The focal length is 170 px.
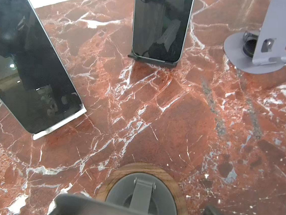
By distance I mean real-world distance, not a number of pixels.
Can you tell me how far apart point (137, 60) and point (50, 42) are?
13.6cm

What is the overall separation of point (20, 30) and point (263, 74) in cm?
30.2

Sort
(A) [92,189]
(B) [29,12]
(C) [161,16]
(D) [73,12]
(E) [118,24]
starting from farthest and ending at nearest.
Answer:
(D) [73,12] > (E) [118,24] > (C) [161,16] > (A) [92,189] > (B) [29,12]

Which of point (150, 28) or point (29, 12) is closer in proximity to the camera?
point (29, 12)

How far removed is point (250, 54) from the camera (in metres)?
0.269

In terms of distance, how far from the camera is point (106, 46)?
29.6cm

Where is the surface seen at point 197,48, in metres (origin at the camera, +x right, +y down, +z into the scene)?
(0.087, -0.089, 0.287)

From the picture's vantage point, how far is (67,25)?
1.087 feet

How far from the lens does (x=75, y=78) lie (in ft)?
0.863

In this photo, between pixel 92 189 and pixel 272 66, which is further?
pixel 272 66

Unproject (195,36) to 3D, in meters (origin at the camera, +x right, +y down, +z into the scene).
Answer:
(0.088, -0.111, 0.300)

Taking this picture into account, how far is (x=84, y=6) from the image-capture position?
361 millimetres

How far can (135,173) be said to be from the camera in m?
0.182

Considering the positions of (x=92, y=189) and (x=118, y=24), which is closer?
(x=92, y=189)

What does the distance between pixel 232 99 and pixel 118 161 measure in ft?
0.550

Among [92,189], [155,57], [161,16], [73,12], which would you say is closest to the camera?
[92,189]

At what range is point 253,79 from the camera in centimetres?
25.2

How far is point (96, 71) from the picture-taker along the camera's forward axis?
0.882 ft

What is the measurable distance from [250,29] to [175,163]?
0.839 ft

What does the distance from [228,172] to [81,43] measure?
0.949 feet

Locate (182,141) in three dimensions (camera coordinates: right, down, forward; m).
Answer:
(0.047, 0.039, 0.208)

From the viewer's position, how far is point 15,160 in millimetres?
201

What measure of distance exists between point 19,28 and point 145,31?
144 mm
